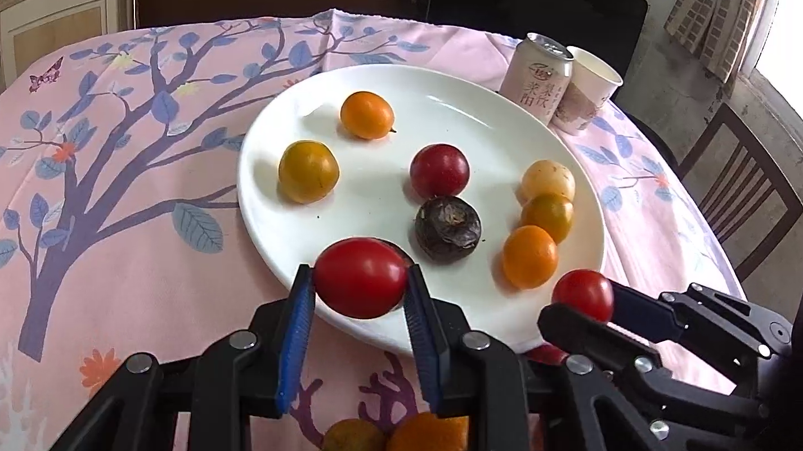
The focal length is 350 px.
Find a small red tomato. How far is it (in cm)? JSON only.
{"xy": [357, 275], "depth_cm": 10.6}
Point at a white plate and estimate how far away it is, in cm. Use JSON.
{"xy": [435, 108], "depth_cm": 30.2}
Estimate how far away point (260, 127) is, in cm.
22.1
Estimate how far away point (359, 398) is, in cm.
14.7
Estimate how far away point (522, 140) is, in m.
0.279
